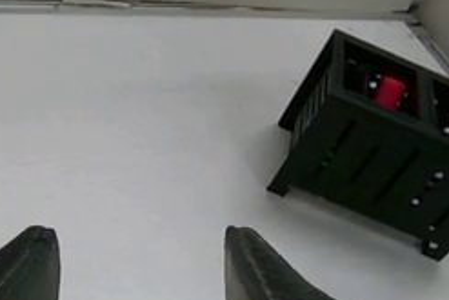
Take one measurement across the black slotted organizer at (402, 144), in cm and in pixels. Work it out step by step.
Real size ≈ 14.9 cm
Opposite edges: (371, 217), (434, 72)
Size in the image = √((434 − 371)² + (217 − 72)²) = 158 px
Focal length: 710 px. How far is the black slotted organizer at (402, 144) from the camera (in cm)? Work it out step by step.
Distance = focal length × real size ÷ size in the image = 710 × 14.9 ÷ 158 = 67.0 cm
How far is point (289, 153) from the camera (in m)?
0.65
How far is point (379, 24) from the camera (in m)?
0.98
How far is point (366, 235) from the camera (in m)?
0.69
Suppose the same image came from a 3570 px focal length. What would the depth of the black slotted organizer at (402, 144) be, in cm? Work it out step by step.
Distance = focal length × real size ÷ size in the image = 3570 × 14.9 ÷ 158 = 336.7 cm
